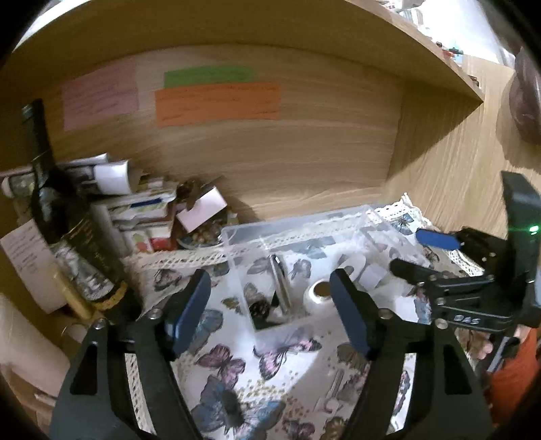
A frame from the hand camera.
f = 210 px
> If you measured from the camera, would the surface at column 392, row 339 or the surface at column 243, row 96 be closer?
surface at column 392, row 339
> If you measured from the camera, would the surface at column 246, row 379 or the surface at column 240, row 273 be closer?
surface at column 246, row 379
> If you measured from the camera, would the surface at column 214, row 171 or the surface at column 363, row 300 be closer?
surface at column 363, row 300
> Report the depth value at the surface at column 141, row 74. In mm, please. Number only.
207
